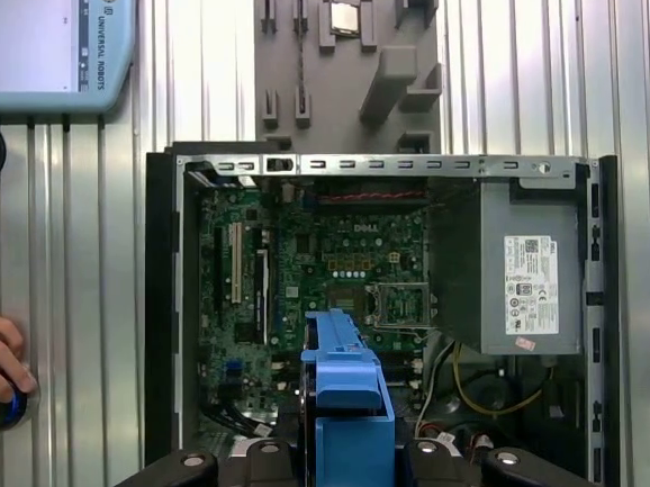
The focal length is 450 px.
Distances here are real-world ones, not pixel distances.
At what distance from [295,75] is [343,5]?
96 mm

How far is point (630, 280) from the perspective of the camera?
52.6 cm

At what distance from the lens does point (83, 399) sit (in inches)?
19.29

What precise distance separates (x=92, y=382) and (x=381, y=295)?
339mm

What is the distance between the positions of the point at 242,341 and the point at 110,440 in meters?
0.192

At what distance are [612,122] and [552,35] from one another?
0.124 metres

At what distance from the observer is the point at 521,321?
13.92 inches

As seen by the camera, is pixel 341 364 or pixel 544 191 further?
pixel 544 191

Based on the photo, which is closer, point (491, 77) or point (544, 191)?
point (544, 191)

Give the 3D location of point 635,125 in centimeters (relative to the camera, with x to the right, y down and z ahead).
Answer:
(36.6, -13.9, 53.3)

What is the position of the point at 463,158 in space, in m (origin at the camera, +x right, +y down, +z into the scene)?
(0.105, -0.065, 0.341)

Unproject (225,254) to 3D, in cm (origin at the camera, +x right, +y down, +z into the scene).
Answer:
(-10.8, 1.2, 48.1)

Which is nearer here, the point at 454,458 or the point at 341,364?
the point at 454,458

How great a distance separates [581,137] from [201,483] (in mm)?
570

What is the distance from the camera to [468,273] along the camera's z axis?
0.381 m

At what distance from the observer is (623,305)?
525 mm

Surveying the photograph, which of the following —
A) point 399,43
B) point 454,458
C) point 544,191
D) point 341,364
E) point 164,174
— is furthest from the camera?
point 399,43

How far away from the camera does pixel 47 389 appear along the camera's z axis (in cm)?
48.8

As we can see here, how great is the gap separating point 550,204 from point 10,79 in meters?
0.549

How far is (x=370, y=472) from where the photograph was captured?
11.9 cm

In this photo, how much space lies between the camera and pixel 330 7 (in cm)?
50.0

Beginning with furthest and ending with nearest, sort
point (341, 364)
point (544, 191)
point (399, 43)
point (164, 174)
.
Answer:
point (399, 43), point (544, 191), point (164, 174), point (341, 364)

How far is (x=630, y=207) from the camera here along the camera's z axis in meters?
0.529
